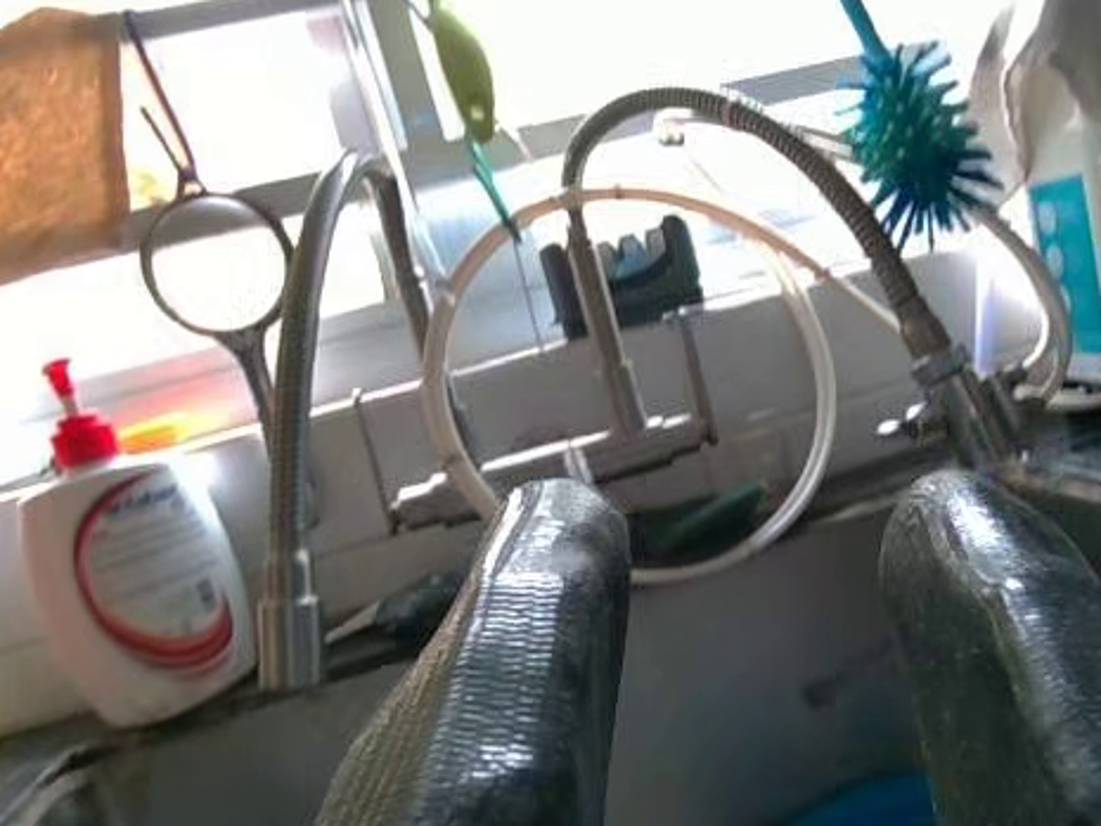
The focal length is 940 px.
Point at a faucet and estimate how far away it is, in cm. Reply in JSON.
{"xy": [287, 607], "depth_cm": 34.9}
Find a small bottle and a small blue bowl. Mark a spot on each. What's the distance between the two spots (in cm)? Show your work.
Small bottle: pixel (140, 595), depth: about 47.8 cm
Small blue bowl: pixel (886, 812), depth: about 55.2 cm
Gap in the image plane: about 42.1 cm
Depth gap = 55.2 - 47.8 = 7.4 cm
Total distance = sqrt(gap in the image plane^2 + depth gap^2) = sqrt(42.1^2 + 7.4^2) = 42.7 cm
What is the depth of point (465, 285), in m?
0.52
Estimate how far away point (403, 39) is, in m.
0.53
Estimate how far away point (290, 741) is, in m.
0.50
